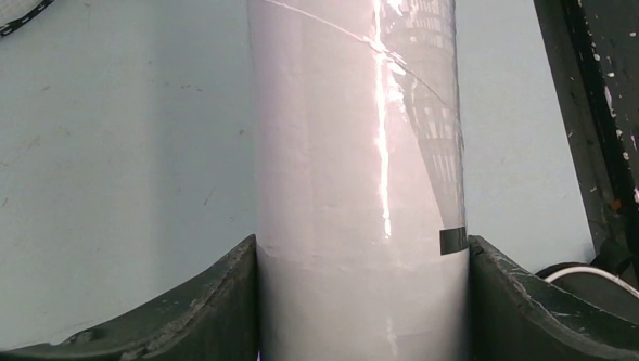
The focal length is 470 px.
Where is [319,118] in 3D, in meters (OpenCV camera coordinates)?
(0.000, -0.014, 0.110)

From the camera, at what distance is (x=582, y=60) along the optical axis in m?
0.339

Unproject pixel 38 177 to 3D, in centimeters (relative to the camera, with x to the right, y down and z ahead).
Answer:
(-23.6, -0.2, 42.4)

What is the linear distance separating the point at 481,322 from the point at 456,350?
0.034ft

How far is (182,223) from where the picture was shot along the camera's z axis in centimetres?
37.8

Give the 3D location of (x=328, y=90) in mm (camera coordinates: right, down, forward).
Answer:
(2, -21, 110)

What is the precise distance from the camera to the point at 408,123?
110mm

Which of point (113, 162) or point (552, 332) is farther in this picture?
point (113, 162)

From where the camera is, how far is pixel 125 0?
17.96 inches

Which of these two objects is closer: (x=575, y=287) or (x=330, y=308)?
(x=330, y=308)

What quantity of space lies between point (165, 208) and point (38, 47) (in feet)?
0.709

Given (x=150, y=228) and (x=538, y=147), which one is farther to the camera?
(x=150, y=228)

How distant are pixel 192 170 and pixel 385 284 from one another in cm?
30.8

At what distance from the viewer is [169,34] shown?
0.433m

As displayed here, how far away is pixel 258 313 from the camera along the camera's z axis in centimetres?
12.6

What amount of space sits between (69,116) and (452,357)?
42.0 cm

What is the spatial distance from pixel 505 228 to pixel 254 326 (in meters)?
0.242

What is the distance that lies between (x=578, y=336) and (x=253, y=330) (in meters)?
0.082

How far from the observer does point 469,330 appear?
11.7cm

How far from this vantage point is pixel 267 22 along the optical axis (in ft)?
0.392

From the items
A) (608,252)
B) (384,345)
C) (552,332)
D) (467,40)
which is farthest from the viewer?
(467,40)

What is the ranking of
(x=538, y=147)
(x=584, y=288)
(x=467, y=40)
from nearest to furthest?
1. (x=584, y=288)
2. (x=538, y=147)
3. (x=467, y=40)

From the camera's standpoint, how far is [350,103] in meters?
0.109
